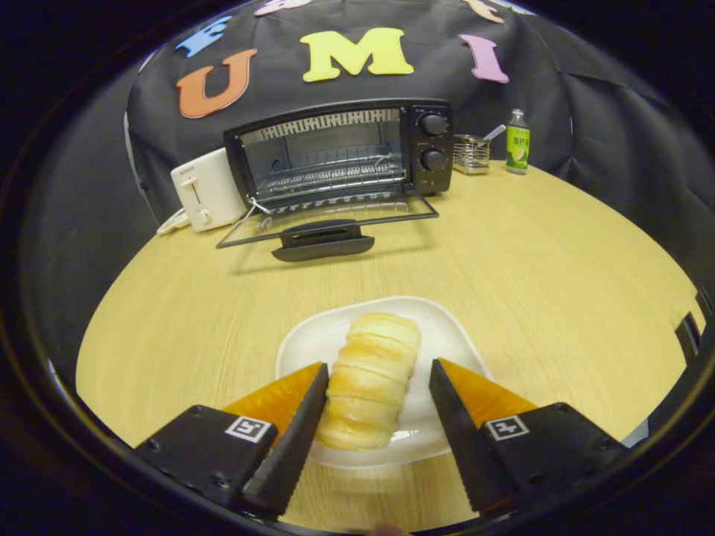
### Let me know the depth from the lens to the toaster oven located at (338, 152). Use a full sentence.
The camera is separated from the toaster oven located at (338, 152) by 0.480 m.

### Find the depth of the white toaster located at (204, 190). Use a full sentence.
The white toaster located at (204, 190) sits 0.338 m from the camera.

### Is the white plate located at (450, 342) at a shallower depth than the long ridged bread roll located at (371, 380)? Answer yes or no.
No.

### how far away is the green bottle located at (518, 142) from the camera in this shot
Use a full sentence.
From the viewpoint of this photo, the green bottle located at (518, 142) is 0.409 m away.

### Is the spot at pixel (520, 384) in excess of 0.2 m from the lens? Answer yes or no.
No.

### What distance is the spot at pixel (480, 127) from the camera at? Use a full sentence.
From where the picture was taken, the spot at pixel (480, 127) is about 0.620 m away.

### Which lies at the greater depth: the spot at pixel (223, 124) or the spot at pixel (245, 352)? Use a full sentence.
Out of the spot at pixel (223, 124) and the spot at pixel (245, 352), the one further from the camera is the spot at pixel (223, 124).

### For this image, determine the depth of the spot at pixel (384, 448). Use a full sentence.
Along the camera's viewing axis, the spot at pixel (384, 448) is 0.102 m out.

